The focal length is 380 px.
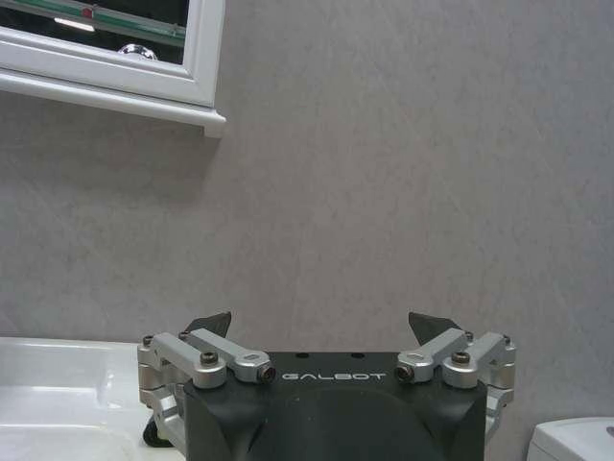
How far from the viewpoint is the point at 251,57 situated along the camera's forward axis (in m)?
0.599

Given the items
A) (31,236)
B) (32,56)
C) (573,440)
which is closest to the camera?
(32,56)

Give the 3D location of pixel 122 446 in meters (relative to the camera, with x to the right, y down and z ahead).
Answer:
(-0.229, 0.272, 0.474)

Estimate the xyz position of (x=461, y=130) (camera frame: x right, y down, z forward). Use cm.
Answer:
(29.4, -18.9, 68.1)

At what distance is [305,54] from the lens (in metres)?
0.613

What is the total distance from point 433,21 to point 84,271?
0.716m

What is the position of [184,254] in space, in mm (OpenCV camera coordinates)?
(-197, 35, 630)

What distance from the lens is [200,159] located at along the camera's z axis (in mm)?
612

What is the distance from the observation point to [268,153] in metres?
0.632

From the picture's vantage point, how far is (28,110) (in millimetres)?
545

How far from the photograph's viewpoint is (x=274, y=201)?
649 millimetres

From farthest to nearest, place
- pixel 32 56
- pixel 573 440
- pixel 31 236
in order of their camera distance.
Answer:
pixel 573 440 > pixel 31 236 > pixel 32 56

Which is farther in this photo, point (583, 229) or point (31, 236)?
point (583, 229)

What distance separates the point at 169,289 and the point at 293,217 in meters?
0.244

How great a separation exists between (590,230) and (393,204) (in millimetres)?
428

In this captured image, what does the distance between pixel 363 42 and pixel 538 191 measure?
1.453 feet

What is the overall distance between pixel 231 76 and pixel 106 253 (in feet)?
1.144

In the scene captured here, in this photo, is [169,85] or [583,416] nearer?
[169,85]

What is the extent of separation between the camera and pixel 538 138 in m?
0.705

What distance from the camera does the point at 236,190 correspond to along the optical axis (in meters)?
0.632

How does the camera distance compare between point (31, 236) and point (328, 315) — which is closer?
point (31, 236)

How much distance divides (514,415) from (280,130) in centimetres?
75.9

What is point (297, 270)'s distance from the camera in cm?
67.8
